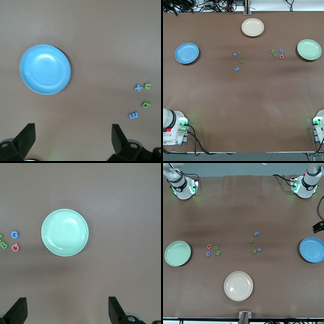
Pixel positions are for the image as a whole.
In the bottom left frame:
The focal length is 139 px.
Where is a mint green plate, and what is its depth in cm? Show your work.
Pixel: (64, 232)
Edges: (65, 208), (65, 256)
Size in pixels = 256 - 208 = 48 px
Actual size ~ 19.9 cm
Depth = focal length * actual size / size in pixels = 139 * 19.9 / 48 = 57.6 cm
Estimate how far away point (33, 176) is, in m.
0.564
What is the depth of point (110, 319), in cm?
13.6
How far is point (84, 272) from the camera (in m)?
0.634
